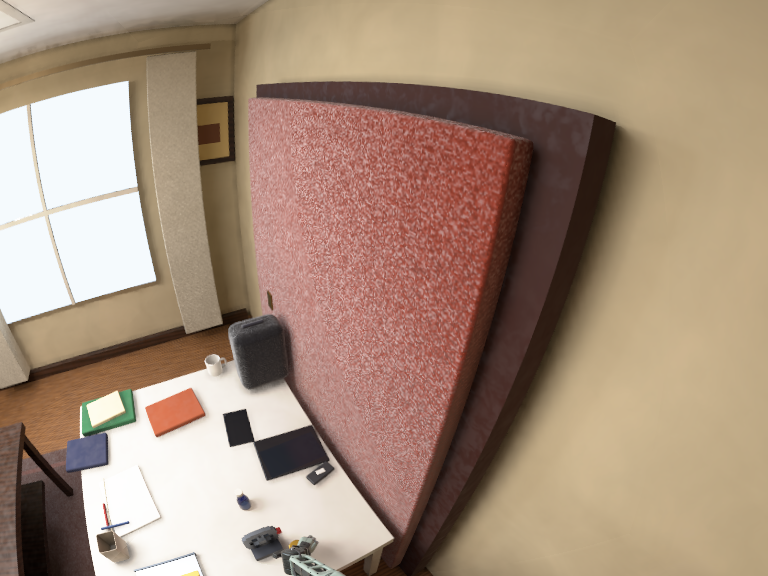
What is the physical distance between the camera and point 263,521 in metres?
1.224

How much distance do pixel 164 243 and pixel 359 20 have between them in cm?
258.4

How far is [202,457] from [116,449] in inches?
19.41

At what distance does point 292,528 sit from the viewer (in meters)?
1.218

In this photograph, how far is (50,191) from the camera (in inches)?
73.54

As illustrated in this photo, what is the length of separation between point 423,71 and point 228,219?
2.639m

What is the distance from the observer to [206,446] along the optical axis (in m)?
1.493

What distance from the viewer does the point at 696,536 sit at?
0.456 metres

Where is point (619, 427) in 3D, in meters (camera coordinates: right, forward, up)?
(0.513, 0.635, -0.304)

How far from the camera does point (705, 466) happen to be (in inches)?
18.02

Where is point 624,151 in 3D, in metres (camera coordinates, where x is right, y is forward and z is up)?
(0.428, 0.516, 0.243)

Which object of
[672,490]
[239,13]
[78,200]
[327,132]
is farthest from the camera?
[78,200]

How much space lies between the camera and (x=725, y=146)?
1.173 feet

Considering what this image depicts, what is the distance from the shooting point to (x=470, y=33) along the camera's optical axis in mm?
700

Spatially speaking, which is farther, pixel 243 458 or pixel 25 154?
pixel 25 154

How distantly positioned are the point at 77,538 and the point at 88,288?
2.001 metres

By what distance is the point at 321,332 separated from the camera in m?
1.410

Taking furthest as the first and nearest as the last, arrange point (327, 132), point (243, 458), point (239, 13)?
1. point (239, 13)
2. point (243, 458)
3. point (327, 132)

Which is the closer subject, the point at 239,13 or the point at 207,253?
the point at 239,13

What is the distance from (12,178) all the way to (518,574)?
3850 mm

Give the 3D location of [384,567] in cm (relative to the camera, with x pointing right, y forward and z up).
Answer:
(0.3, 166.1, -160.9)

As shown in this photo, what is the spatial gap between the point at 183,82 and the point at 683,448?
3.098m

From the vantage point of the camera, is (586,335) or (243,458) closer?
(586,335)
